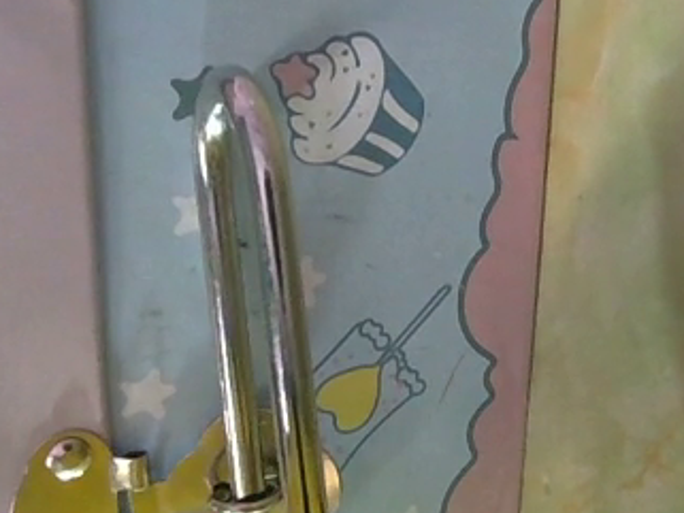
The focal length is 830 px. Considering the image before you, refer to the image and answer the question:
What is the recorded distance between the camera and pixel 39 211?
0.103 metres

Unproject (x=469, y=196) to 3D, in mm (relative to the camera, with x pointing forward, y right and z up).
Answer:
(112, 17, 8)

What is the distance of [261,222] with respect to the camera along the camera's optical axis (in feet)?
0.279

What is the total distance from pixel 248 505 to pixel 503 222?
0.166 feet

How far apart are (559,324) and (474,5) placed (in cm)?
4.5

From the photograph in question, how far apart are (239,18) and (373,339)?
0.149ft

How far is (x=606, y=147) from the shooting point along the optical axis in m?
0.100

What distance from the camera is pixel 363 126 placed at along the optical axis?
4.23 inches

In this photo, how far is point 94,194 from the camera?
10.4cm

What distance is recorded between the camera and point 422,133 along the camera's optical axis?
109 millimetres

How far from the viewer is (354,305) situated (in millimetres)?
113

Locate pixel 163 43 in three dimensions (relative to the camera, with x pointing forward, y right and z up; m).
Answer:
(0.101, -0.021, 0.025)

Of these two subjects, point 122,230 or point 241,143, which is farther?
point 122,230

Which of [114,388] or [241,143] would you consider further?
[114,388]

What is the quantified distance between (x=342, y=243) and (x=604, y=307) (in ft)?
0.115

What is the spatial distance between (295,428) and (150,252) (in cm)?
3.5

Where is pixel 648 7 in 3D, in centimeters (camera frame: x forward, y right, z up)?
(9.0, 3.4, 2.8)

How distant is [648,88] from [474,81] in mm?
25

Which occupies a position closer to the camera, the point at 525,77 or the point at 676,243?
the point at 676,243

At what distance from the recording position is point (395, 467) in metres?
0.118

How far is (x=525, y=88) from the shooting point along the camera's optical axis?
0.359 feet
